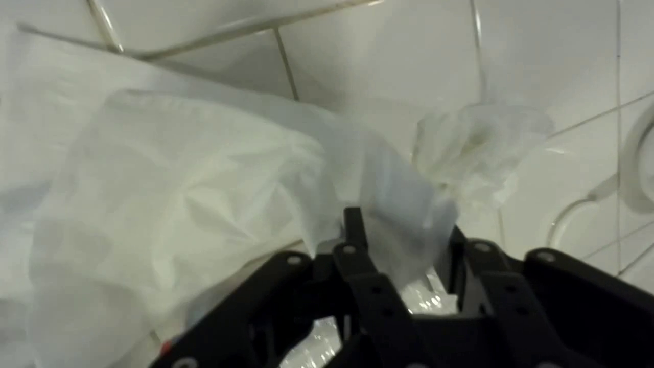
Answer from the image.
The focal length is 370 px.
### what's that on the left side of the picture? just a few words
a thin, crumpled white sheet or bag

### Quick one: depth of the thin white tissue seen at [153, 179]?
about 17.0 centimetres

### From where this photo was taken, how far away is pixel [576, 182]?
about 27.1 centimetres

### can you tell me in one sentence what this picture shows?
a black robot gripper is over some crumpled, thin white material and clear shiny plastic on a white tiled surface.

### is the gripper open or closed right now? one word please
open

